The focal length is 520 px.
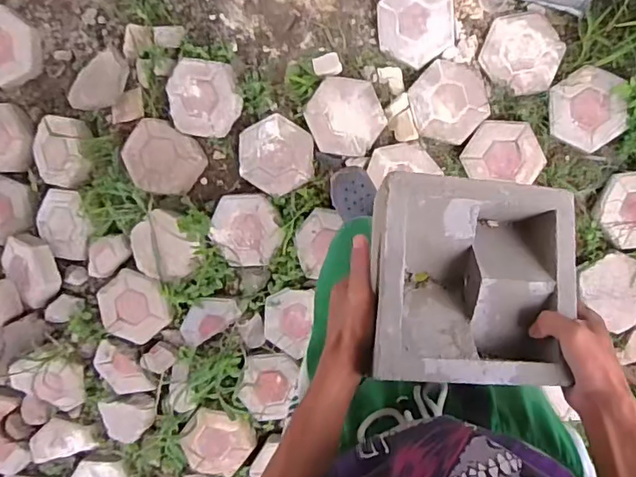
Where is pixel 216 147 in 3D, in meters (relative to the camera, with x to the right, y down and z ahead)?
(-0.264, -0.247, 1.502)

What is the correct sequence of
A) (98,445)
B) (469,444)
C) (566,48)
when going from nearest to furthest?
(469,444) < (566,48) < (98,445)

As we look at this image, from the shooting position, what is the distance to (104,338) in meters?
1.634

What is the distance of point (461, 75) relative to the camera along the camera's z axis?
133.4 centimetres

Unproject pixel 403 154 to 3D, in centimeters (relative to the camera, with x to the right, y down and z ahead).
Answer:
(23.4, -22.3, 137.7)

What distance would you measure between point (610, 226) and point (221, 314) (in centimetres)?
110.1

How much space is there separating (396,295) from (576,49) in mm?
1113

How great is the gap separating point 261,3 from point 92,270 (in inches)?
35.13

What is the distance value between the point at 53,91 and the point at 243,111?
60.3 centimetres

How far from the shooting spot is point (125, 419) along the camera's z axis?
158.5cm

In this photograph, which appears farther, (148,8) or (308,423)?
(148,8)

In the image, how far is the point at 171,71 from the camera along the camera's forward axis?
1512mm

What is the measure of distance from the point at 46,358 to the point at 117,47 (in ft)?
2.894

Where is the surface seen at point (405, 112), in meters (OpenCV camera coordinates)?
(0.241, -0.336, 1.379)

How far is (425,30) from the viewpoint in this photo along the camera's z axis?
133.1 centimetres

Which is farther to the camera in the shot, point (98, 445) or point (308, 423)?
point (98, 445)

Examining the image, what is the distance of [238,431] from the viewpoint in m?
1.510

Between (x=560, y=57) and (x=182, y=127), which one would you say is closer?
(x=560, y=57)

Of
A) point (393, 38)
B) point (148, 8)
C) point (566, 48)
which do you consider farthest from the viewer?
point (148, 8)

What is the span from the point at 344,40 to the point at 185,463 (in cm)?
128.8

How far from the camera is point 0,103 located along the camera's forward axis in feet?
5.718

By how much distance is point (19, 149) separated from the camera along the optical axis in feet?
5.639

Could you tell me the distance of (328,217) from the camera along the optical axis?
1.450m
